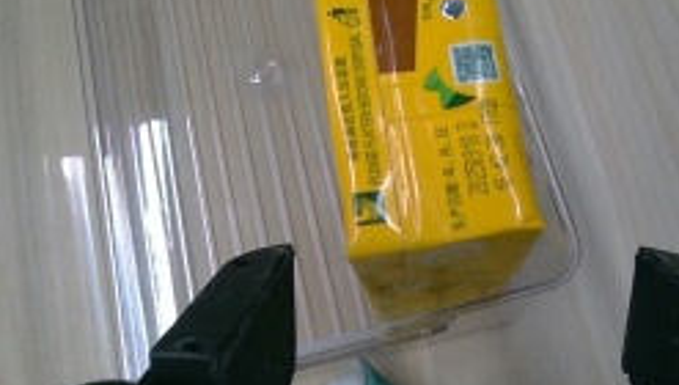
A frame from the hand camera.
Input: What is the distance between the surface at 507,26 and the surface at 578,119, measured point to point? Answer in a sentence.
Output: The estimated distance from the surface at 578,119 to the surface at 507,26 is 5.3 cm.
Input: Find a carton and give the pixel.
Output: 427,141
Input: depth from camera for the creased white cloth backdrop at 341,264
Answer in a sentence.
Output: I can't find the creased white cloth backdrop in this picture.
